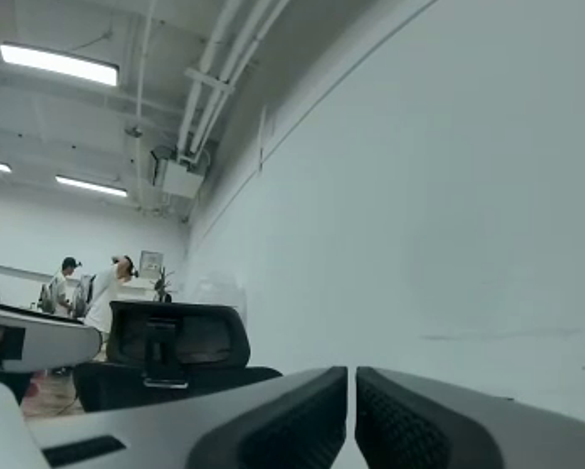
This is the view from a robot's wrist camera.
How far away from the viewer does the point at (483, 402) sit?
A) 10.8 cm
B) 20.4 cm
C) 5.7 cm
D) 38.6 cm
C
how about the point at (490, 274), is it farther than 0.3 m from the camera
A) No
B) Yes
B
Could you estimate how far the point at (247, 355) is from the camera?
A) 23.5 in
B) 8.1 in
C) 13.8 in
A
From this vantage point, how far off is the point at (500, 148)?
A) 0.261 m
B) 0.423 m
B
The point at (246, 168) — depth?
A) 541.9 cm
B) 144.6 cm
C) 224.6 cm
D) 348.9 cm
C
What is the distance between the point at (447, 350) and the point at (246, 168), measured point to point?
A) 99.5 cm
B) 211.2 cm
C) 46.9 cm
B
